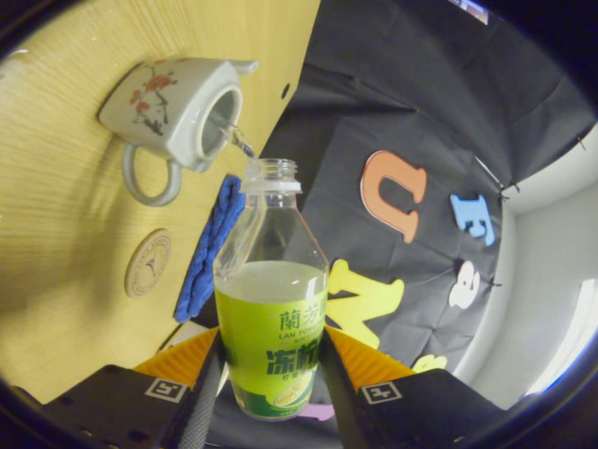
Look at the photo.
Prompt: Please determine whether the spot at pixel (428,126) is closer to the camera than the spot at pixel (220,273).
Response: nope

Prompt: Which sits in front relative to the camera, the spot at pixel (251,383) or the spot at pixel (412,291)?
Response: spot at pixel (251,383)

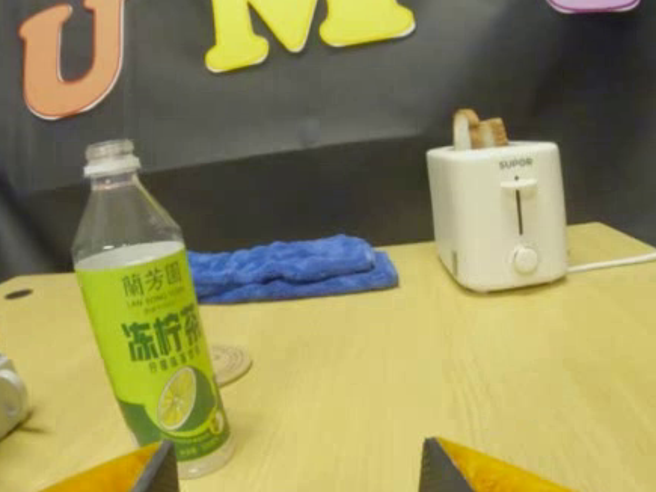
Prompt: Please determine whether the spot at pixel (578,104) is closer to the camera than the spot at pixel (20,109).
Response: yep

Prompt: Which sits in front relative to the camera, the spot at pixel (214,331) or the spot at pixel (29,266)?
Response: spot at pixel (214,331)

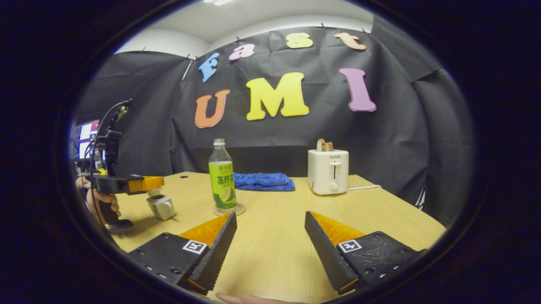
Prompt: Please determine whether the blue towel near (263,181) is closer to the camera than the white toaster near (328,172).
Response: nope

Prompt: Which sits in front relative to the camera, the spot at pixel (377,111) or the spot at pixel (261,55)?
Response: spot at pixel (377,111)

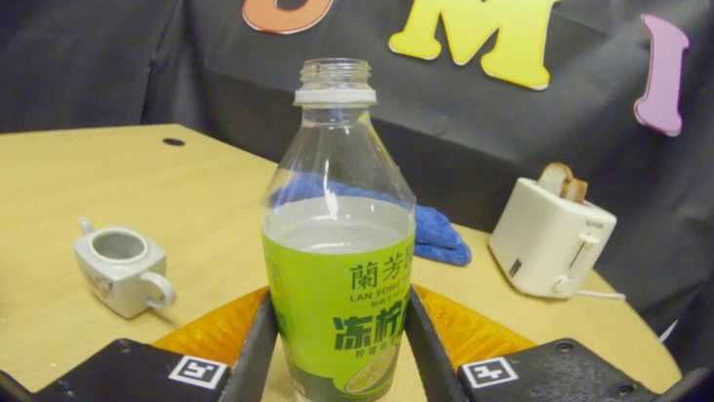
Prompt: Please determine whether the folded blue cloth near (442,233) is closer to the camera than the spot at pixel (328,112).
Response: nope

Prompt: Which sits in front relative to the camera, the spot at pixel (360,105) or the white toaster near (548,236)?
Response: spot at pixel (360,105)

